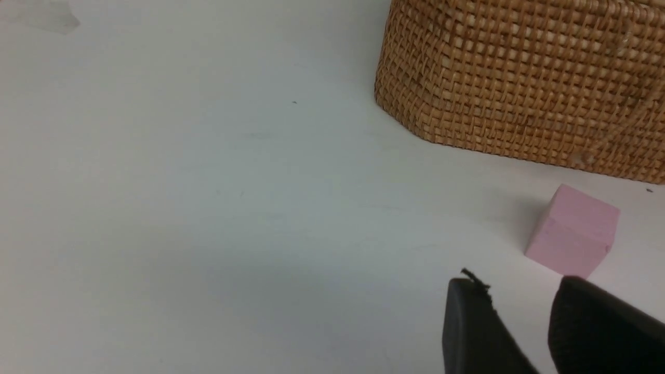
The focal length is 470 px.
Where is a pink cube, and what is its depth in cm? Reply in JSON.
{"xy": [574, 231], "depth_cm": 25.2}
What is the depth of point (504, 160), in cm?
33.9
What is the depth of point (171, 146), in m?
0.30
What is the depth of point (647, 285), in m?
0.28
